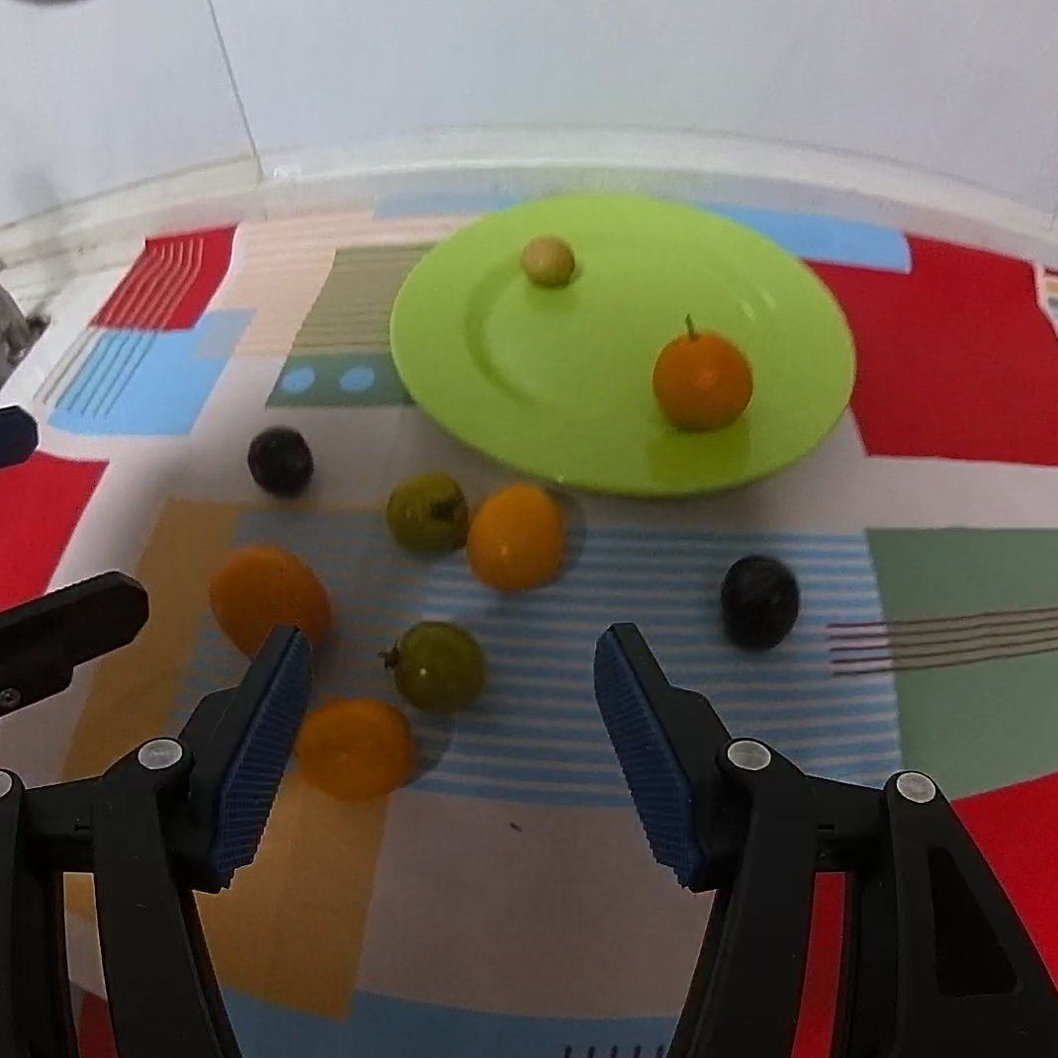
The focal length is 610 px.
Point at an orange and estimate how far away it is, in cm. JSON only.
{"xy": [259, 587], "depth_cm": 17.8}
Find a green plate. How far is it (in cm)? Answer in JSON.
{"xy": [540, 378], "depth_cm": 26.3}
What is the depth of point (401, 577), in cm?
21.5
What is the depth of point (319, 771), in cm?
15.6
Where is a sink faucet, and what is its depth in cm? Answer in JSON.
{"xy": [7, 324], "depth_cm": 37.5}
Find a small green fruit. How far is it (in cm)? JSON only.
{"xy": [441, 672], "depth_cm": 17.0}
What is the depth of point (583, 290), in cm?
29.9
